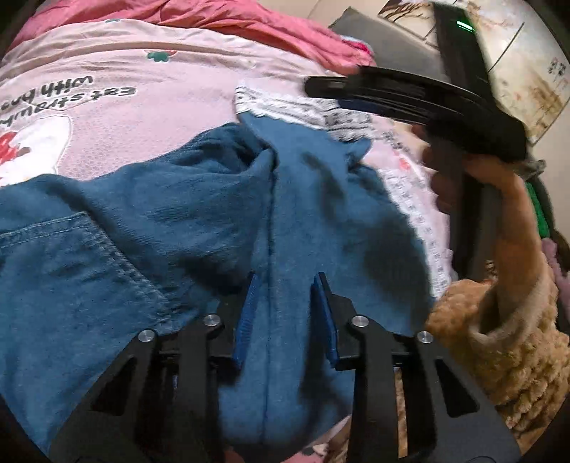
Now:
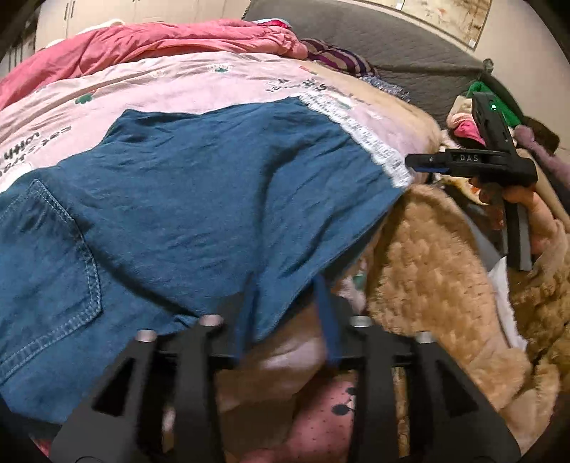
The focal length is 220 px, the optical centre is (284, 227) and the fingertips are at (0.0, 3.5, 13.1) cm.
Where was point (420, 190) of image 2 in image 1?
[458, 284]
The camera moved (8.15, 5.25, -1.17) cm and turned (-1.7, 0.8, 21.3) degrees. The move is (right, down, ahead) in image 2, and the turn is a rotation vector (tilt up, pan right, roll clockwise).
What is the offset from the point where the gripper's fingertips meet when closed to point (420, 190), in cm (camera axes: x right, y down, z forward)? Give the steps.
Match in image 1: (458, 284)
Lens distortion: too large to triangulate
Estimated depth ≈ 26.4 cm
Right of the camera ≈ 19.1 cm
Down from the camera ≈ -5.2 cm
From the fingertips = (right, down, depth) - fingertips = (19.1, -5.2, 26.4) - (0.0, 3.5, 13.1) = (19.1, -8.7, 13.3) cm
Would closing now pinch that exact spot? no
